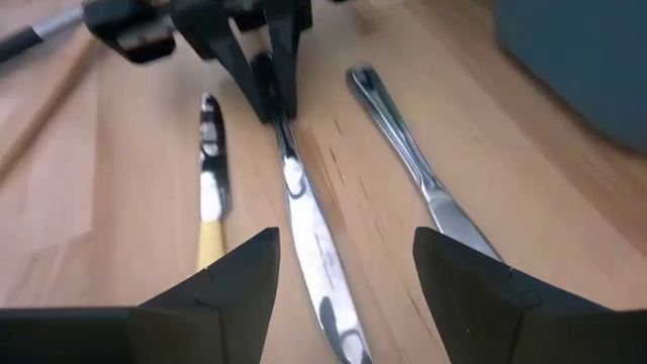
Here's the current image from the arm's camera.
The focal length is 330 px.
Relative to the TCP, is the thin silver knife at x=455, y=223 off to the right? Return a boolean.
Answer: true
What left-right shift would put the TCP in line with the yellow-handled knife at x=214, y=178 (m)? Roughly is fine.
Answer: 0.07 m left
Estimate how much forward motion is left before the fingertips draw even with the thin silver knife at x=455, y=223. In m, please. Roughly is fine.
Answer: 0.05 m
